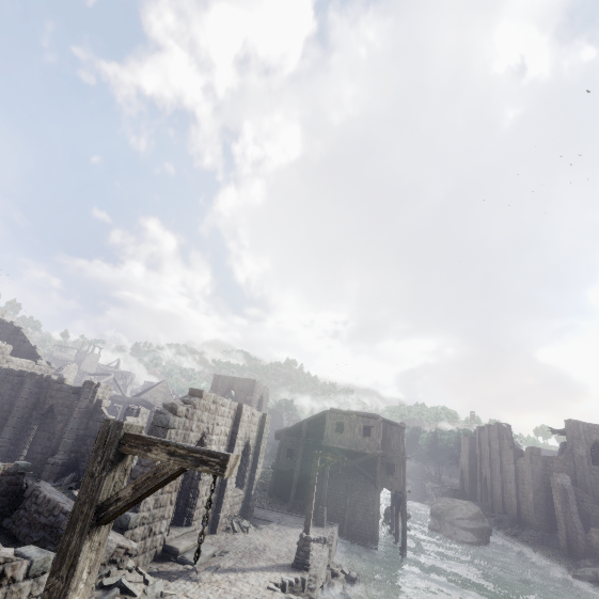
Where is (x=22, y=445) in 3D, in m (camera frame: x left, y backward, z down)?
(17.78, -21.36, 9.53)

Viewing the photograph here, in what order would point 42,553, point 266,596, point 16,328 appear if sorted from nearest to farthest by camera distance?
point 42,553 < point 266,596 < point 16,328

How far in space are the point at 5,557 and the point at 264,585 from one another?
8609mm

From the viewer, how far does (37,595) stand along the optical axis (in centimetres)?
806

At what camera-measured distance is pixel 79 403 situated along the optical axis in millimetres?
21353

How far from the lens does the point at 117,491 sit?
312 centimetres

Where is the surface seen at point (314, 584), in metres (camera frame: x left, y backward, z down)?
(-0.60, -13.74, 11.87)

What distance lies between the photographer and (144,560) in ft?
39.5

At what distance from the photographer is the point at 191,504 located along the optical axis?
15.4 m

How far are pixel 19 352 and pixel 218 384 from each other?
2065cm

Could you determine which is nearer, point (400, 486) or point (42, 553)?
point (42, 553)

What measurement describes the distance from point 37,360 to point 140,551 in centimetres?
2361

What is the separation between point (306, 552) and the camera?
14.7 meters

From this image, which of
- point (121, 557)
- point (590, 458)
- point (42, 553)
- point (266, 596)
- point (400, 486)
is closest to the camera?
point (42, 553)

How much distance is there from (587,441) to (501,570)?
22503mm

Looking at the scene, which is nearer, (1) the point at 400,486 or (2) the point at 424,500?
(1) the point at 400,486

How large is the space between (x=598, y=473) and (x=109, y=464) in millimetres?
55087

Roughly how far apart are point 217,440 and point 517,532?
4320 cm

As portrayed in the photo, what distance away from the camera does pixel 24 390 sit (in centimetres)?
2244

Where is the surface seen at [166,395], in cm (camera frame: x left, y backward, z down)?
(1928, -4845, 1416)

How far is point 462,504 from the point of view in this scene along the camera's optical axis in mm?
43125

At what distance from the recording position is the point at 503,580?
85.7ft

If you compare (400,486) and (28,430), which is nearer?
(28,430)
